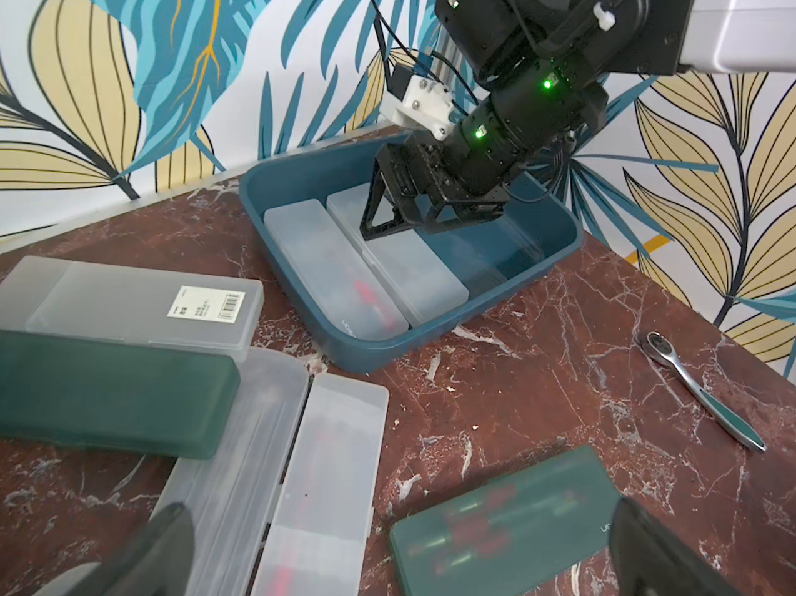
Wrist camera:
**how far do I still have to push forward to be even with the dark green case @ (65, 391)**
17.4 cm

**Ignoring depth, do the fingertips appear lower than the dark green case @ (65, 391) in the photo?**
yes

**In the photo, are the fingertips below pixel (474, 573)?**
no

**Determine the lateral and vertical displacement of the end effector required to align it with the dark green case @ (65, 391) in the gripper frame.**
left by 24.2 cm; down by 11.8 cm

